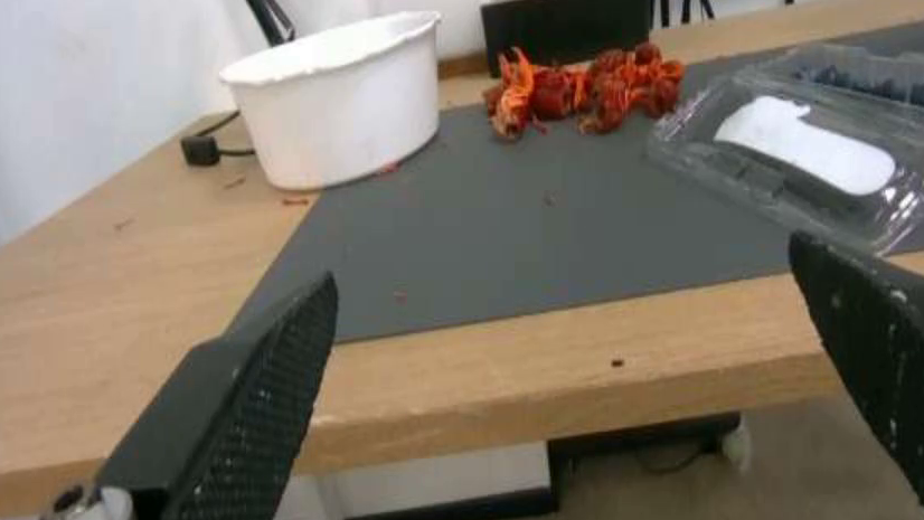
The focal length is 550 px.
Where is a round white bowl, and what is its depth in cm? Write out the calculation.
Location: (341, 94)
Edge pixels: (248, 133), (437, 73)
Size in the image = sqrt((437 - 248)^2 + (133 - 73)^2) = 198 px
Actual size ≈ 18.4 cm
Distance from the camera = focal length * actual size / size in the image = 550 * 18.4 / 198 = 51.1 cm
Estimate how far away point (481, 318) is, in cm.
31.1
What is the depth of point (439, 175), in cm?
49.9
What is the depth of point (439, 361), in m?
0.288
